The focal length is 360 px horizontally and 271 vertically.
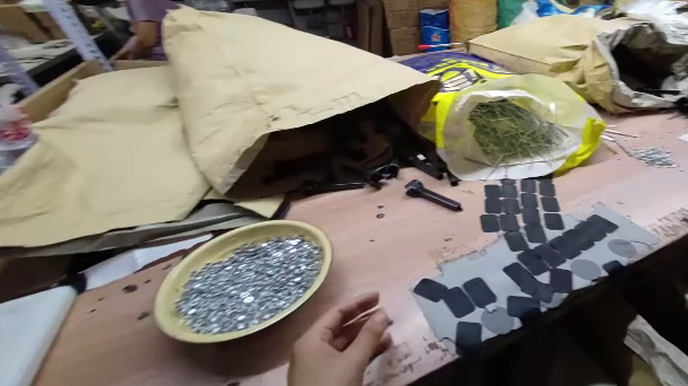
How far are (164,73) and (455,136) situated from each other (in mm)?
738

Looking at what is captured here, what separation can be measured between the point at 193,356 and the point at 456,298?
0.275m

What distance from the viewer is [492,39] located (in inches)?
33.31

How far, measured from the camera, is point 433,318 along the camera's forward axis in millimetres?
445

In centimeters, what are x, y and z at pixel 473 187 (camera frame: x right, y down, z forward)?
(21.5, -0.7, 59.3)

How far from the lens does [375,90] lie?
1.945 feet

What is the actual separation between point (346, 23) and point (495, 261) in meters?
3.890

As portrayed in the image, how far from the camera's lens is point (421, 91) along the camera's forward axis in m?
0.620

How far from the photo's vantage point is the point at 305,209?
0.642 meters

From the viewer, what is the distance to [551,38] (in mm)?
711

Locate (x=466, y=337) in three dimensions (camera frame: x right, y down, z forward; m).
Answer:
(0.130, 0.189, 0.418)

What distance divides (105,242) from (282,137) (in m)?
0.329

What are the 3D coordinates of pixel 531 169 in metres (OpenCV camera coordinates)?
(0.330, -0.043, 0.594)

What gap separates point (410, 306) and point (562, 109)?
0.507 metres

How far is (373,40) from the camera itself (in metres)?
2.620

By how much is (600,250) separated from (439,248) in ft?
0.695

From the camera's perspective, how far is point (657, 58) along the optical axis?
0.762m

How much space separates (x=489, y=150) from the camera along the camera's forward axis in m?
0.655
